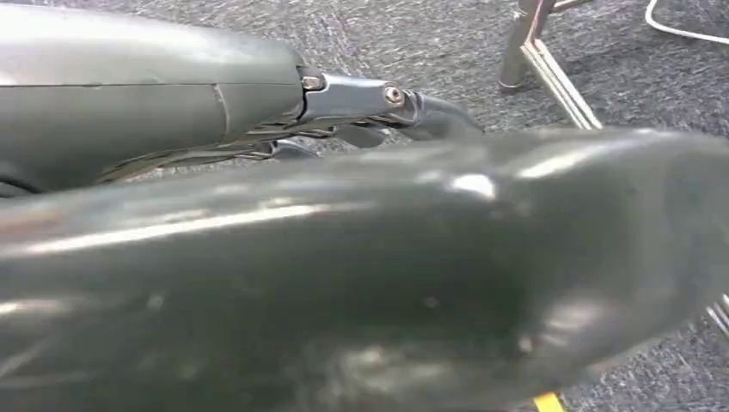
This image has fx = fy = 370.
Less than 0.3 m between the lens and the spot at 644,58?
A: Yes
B: No
Answer: B
Find the distance between the spot at 479,44 and the camera.
A: 2.733 m
B: 0.619 m
C: 1.301 m
Answer: B
Please report the distance between the lens and the spot at 666,51.
A: 1.311 m
B: 0.619 m
C: 2.777 m
Answer: B
